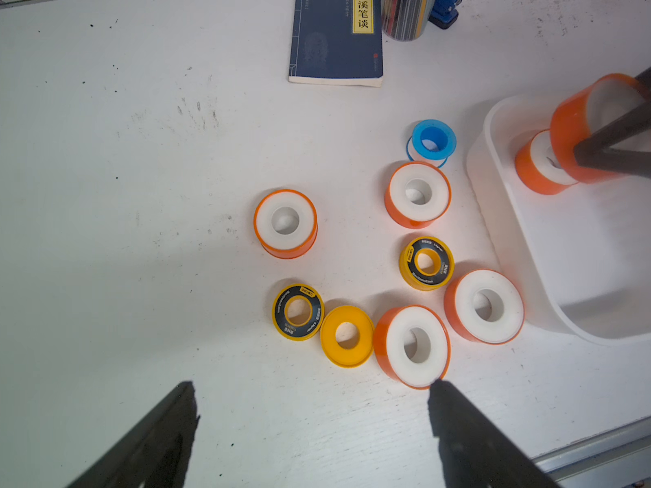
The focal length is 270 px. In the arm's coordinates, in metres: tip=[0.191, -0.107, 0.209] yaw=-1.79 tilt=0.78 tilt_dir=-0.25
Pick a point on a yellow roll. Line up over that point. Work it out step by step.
Yellow roll: at (346, 336)
Going straight down, the gripper lands at: (315, 354)
Error right in the image ≈ 0.033 m
Error up in the image ≈ 0.017 m
Image right, in the arm's axes = (cos(yaw), sin(yaw)) = (cos(-1.79), sin(-1.79)) = (-0.217, -0.976)
Image up, in the arm's axes = (-sin(yaw), cos(yaw)) = (0.976, -0.217)
Move = error right × image right + error up × image up = 0.033 × (-0.217, -0.976) + 0.017 × (0.976, -0.217) = (0.009, -0.036) m
Goal = tip + move = (0.191, -0.107) + (0.009, -0.036) = (0.200, -0.143) m
Distance to move = √(0.009² + (-0.036)²) = 0.037 m
Lined up before moving (within 0.02 m)? 0.037 ≥ 0.02, so no
